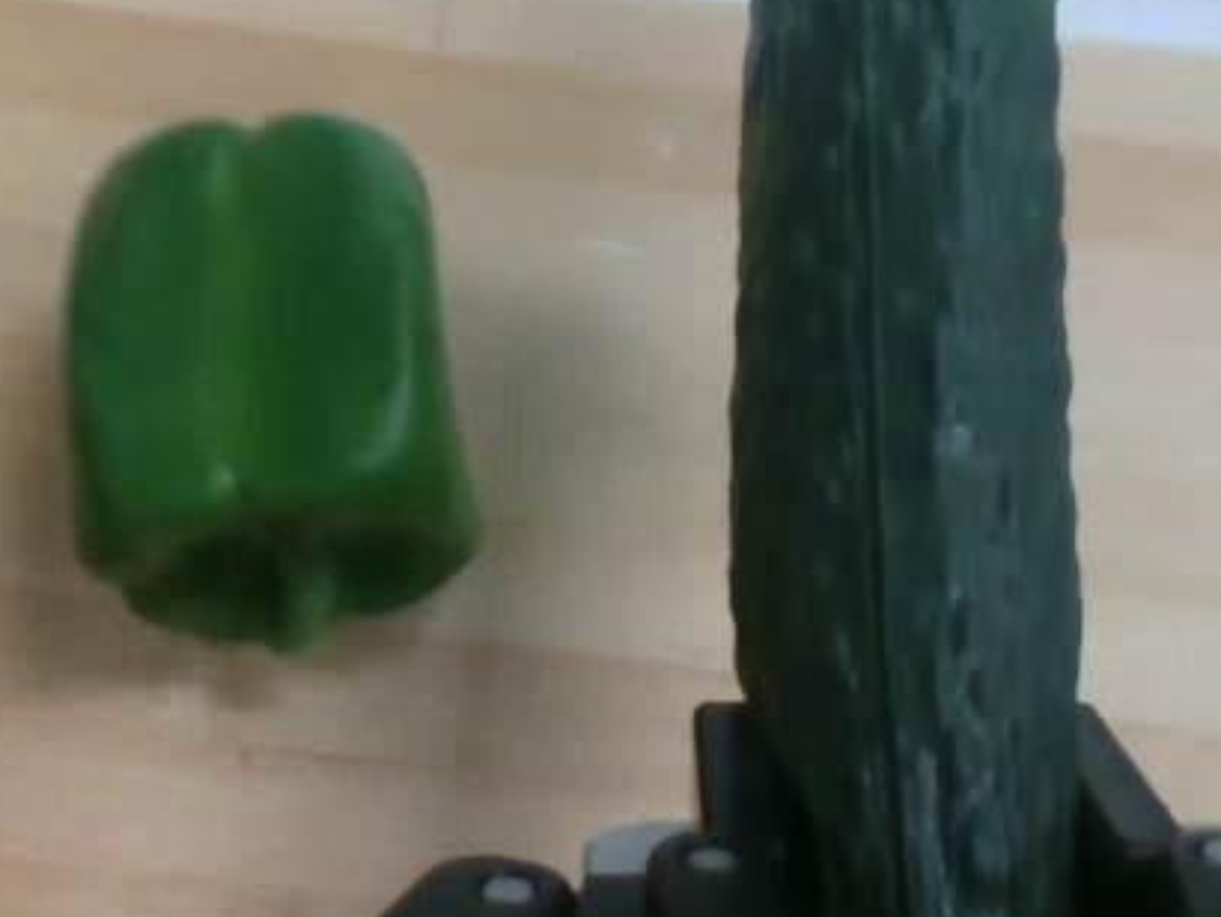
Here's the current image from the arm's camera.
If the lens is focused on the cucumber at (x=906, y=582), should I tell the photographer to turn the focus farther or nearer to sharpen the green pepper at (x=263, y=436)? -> farther
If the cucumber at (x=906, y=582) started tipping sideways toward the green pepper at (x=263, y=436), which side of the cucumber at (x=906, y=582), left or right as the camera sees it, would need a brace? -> left
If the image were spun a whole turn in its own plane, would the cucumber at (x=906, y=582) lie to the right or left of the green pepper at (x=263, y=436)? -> right
